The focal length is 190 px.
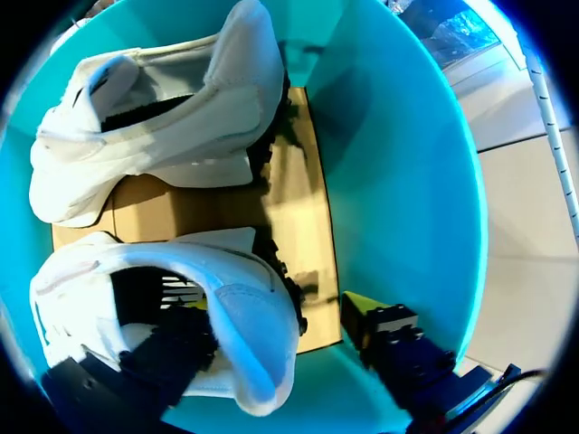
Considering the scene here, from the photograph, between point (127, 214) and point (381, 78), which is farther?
point (127, 214)

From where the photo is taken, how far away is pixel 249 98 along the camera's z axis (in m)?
0.07

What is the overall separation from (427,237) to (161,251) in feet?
0.39

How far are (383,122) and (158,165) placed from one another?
13.2 cm

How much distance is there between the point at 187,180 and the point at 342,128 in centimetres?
12.7

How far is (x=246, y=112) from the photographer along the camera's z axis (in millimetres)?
83

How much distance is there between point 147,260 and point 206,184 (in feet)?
0.31

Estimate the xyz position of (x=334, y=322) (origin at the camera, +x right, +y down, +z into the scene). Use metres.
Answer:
(0.047, 0.102, 0.171)

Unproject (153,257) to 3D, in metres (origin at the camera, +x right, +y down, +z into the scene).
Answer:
(-0.054, 0.014, 0.062)

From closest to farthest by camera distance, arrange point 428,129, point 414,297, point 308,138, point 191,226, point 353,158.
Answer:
point 428,129 < point 414,297 < point 353,158 < point 191,226 < point 308,138

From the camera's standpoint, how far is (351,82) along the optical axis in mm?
101

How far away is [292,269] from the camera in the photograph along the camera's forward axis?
0.17 m

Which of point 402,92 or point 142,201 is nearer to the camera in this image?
point 402,92

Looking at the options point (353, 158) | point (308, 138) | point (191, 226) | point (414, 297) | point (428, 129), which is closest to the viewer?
point (428, 129)

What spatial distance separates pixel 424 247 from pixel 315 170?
121mm

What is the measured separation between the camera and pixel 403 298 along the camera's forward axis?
0.297 feet

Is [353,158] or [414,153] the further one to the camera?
[353,158]

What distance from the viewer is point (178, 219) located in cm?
14.6

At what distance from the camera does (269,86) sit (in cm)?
7.4

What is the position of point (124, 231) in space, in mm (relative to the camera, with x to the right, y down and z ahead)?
(-155, 9, 132)

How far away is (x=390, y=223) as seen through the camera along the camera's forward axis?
99 mm

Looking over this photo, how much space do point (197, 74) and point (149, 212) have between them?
0.12 metres

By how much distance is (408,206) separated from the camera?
0.08 m
